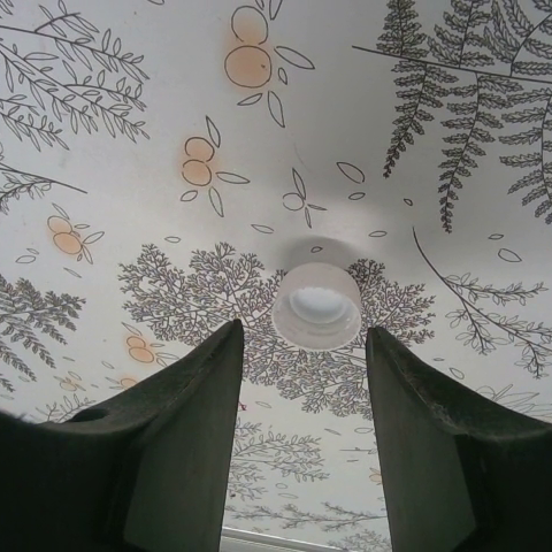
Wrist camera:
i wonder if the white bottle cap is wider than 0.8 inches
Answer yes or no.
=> yes
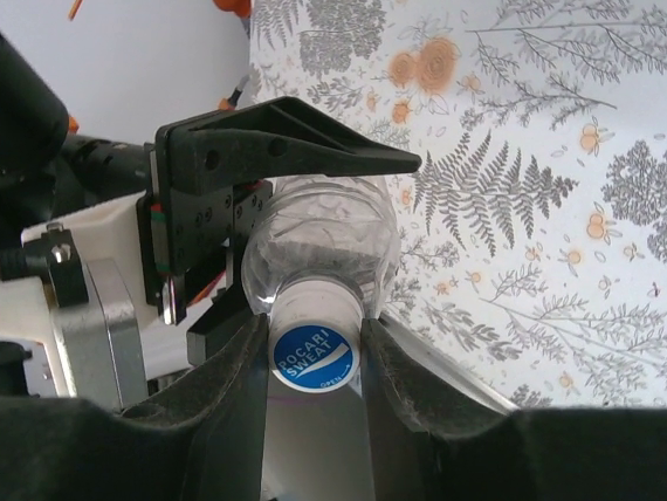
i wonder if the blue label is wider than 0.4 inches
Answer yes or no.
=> yes
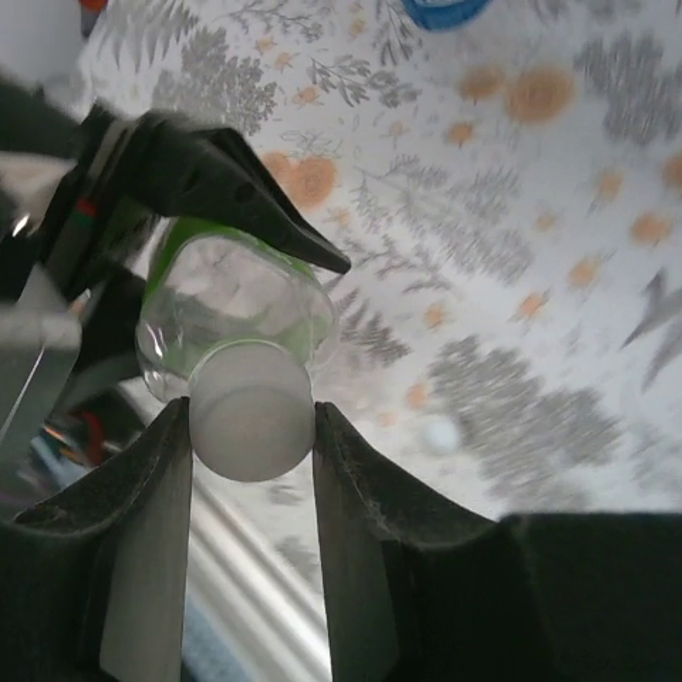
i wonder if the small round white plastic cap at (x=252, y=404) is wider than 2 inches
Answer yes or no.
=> no
